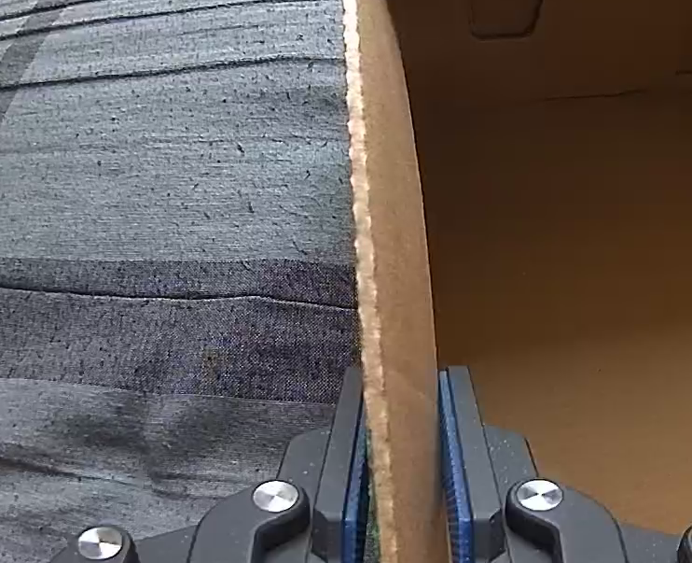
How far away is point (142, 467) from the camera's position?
0.18 m

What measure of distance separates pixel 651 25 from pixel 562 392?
0.15m

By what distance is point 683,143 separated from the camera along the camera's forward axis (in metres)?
0.21

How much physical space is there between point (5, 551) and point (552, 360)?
0.21m

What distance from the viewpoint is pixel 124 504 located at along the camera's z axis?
17.4 centimetres

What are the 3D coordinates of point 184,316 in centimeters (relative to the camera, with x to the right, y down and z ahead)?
(-5.9, 1.3, 20.4)

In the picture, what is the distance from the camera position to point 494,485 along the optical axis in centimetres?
8.4

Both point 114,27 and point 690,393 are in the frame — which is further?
point 114,27

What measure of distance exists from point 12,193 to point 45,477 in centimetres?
13.4

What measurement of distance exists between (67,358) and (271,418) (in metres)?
0.08

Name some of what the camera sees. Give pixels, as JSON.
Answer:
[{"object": "open cardboard box", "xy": [383, 200]}]

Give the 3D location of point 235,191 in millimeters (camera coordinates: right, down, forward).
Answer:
(-45, -35, 227)

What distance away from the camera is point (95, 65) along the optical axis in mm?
272

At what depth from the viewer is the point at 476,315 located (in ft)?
0.64

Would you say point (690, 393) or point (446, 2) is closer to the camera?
point (690, 393)

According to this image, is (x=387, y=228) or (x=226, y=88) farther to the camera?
(x=226, y=88)

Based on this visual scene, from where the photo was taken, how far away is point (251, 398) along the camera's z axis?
18.9cm

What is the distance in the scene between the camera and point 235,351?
0.20m
